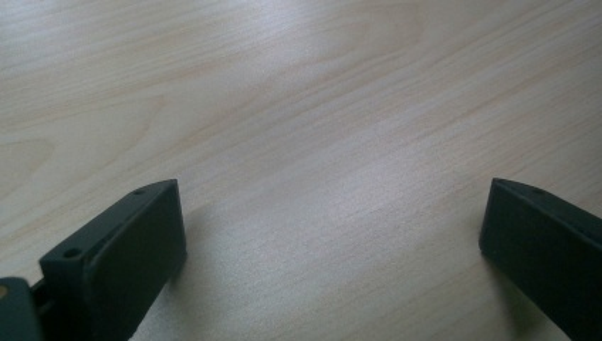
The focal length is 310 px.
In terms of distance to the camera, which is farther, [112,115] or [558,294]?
[112,115]

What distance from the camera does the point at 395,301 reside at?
104 millimetres

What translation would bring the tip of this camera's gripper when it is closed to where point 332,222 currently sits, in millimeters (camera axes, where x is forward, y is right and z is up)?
(2, 2, -12)

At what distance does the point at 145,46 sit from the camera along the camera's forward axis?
0.503ft

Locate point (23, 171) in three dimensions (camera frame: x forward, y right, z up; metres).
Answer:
(0.123, -0.112, 0.000)

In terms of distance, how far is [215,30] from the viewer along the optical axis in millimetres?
158

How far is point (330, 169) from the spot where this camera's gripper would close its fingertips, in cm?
1.4

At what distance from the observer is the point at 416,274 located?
0.107 metres

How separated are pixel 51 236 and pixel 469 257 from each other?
15.2 centimetres

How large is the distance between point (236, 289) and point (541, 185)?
125 mm

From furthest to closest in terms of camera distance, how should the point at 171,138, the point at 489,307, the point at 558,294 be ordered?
the point at 171,138
the point at 489,307
the point at 558,294

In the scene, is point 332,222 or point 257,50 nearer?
point 332,222

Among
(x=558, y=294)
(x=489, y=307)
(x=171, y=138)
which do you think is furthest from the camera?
(x=171, y=138)

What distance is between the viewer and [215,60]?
0.490ft

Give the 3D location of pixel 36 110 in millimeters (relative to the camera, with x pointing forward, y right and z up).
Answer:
(136, -118, 27)

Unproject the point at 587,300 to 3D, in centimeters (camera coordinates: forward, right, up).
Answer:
(6.4, 6.0, -2.7)

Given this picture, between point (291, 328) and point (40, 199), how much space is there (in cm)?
10.7

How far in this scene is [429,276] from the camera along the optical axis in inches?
4.22

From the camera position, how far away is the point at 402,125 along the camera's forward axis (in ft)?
0.439

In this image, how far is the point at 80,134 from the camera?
0.131m

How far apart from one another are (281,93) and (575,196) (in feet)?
0.419

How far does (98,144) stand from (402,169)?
127 millimetres

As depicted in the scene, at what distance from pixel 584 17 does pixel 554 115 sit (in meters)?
0.075

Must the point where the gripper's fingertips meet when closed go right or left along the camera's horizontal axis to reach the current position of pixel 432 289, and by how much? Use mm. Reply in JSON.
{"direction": "right", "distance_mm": 35}

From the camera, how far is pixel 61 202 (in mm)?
118

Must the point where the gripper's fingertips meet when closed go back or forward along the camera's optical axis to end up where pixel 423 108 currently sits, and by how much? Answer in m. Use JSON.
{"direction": "forward", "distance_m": 0.025}
